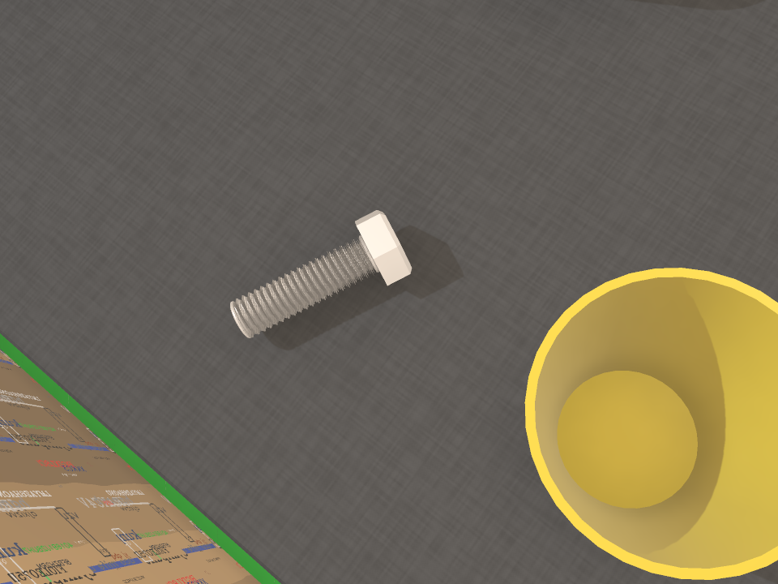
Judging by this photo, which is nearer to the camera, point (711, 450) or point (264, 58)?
point (711, 450)

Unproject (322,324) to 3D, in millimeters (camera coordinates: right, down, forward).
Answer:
(-32, 16, 351)

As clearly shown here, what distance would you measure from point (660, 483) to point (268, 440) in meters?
0.17

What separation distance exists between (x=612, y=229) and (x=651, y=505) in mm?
124

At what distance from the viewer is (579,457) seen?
31.4cm

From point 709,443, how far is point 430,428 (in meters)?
0.12

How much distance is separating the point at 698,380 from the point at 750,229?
87mm

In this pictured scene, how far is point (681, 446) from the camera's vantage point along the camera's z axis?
0.31 metres

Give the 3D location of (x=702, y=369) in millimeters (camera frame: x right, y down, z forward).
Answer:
(121, 30, 282)

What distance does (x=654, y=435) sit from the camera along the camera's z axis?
31.2 centimetres

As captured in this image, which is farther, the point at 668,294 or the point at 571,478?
the point at 571,478

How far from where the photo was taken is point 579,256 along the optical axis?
341mm

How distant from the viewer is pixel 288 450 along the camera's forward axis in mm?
338

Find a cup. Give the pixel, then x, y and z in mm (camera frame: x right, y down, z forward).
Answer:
[664,422], at (118, 56, 313)

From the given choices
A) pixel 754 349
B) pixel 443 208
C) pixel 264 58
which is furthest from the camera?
pixel 264 58

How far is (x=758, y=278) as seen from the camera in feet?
1.07

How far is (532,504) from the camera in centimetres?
31.6

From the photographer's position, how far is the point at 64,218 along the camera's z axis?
388mm
